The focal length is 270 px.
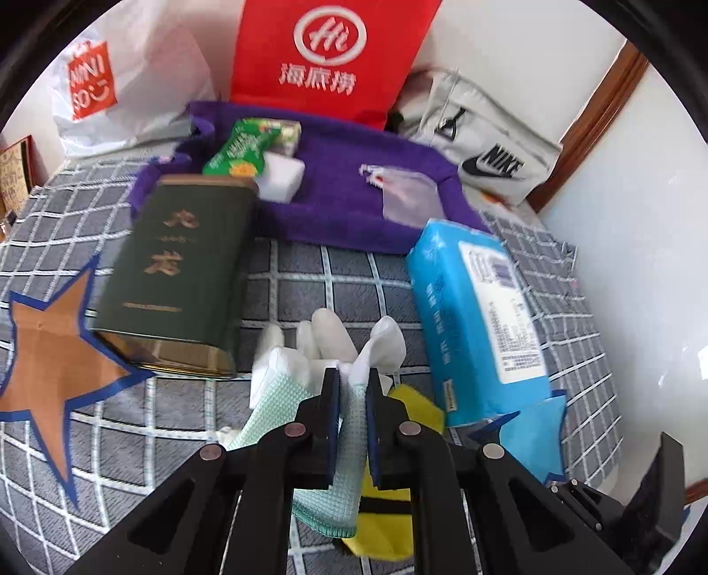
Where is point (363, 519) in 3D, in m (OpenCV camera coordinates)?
(0.007, 0.110, 0.110)

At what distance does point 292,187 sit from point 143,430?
0.722 feet

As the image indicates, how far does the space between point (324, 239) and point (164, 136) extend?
0.860 ft

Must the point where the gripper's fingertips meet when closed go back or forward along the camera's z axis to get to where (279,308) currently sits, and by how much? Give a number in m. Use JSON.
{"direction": "forward", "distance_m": 0.059}

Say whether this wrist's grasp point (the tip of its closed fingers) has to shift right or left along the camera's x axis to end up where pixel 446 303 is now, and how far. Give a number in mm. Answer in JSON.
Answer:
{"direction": "right", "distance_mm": 69}

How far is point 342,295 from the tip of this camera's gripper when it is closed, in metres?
0.091

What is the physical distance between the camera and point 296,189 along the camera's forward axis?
0.234 metres

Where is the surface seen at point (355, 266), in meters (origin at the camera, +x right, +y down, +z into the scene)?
(0.005, -0.034, 0.229)

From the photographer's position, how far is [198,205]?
5.38 inches

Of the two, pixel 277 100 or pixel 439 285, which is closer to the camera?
pixel 439 285

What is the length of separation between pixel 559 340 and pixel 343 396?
33.4cm

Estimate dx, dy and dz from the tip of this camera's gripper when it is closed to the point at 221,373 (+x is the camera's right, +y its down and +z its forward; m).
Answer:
(-0.078, 0.005, 0.018)

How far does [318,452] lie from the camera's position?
2.67 inches

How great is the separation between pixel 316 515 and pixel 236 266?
120mm

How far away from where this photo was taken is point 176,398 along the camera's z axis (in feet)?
0.449

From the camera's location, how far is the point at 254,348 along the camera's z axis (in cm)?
17.0

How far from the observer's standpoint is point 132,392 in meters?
0.127

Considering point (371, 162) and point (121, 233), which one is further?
point (371, 162)

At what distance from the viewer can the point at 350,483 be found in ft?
0.256

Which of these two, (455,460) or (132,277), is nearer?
(455,460)

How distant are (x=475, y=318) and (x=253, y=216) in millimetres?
161

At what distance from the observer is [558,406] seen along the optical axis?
0.218 metres

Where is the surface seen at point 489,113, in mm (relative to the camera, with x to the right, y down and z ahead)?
(214, -296, 297)

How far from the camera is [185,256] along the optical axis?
0.390ft

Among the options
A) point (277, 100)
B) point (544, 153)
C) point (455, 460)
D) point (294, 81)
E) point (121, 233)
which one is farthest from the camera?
point (544, 153)

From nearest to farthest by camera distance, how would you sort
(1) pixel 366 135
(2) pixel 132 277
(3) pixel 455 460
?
(3) pixel 455 460 < (2) pixel 132 277 < (1) pixel 366 135

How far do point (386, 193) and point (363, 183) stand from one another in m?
0.031
